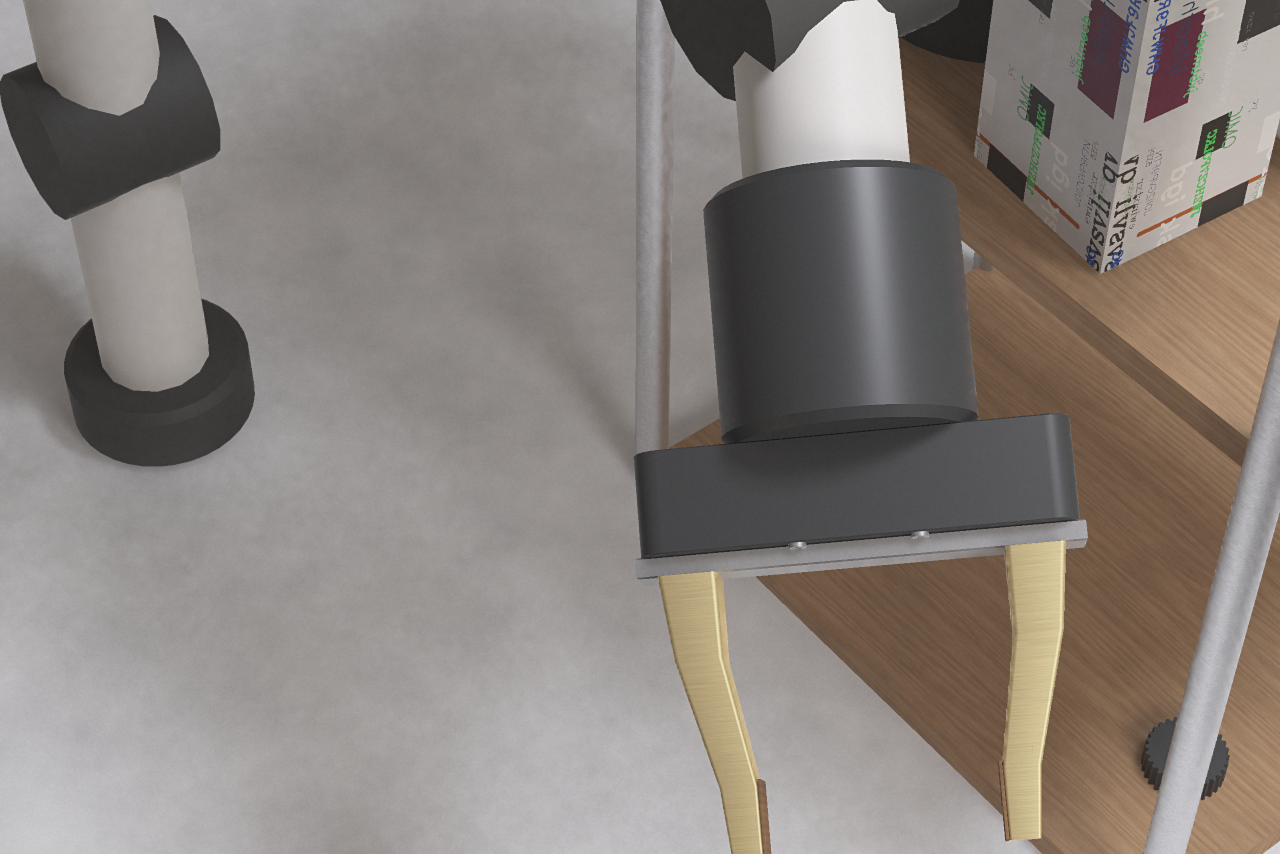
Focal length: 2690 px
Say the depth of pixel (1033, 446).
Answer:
0.741 m
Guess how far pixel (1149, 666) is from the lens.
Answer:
1.124 m
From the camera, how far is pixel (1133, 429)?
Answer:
1.213 m
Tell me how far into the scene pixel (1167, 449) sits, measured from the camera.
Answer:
1.205 m
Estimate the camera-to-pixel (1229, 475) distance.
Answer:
1.195 m
